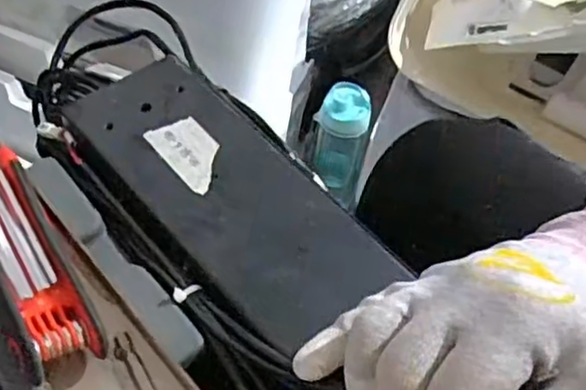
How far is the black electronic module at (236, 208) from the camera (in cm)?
37.0
